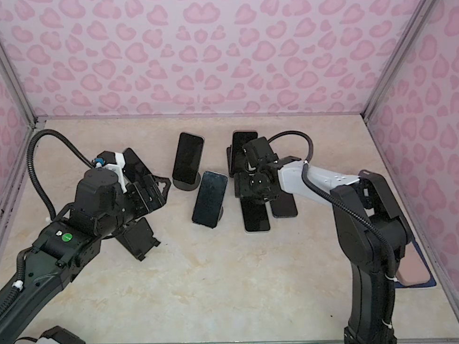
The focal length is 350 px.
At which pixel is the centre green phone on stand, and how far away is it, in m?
(212, 190), 0.940 m
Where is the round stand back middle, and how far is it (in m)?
(184, 185), 1.035 m
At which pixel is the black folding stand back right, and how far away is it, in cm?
(230, 172), 107.4 cm
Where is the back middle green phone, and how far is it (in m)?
(189, 148), 0.968 m
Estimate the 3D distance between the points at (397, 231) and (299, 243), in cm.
40.6
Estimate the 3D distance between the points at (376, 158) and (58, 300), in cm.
101.6
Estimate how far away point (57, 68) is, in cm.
111.0
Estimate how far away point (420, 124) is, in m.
1.024
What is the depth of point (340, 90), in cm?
119.8
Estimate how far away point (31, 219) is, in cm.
99.0
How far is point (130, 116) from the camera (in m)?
1.252
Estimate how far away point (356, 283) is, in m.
0.618
